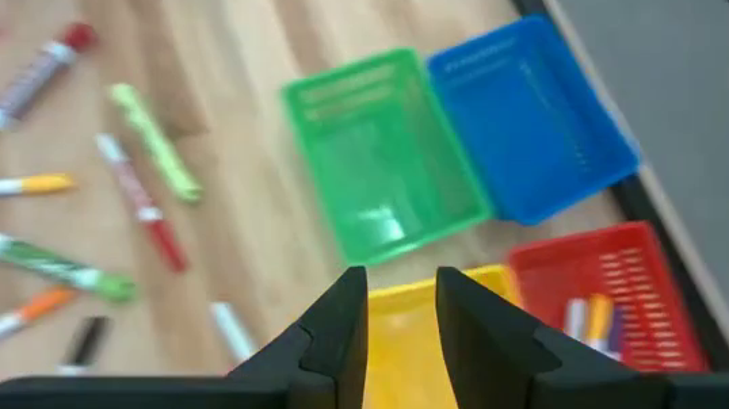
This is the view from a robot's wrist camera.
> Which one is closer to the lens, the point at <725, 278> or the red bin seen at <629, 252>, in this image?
It looks like the red bin seen at <629, 252> is nearer.
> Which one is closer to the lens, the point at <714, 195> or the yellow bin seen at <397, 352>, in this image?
It looks like the yellow bin seen at <397, 352> is nearer.
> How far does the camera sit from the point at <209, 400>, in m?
The point at <209, 400> sits about 0.035 m away.
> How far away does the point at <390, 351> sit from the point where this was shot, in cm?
Estimated at 34.1 cm.
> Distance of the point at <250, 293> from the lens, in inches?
About 13.6 in.
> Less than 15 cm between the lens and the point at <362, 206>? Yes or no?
no
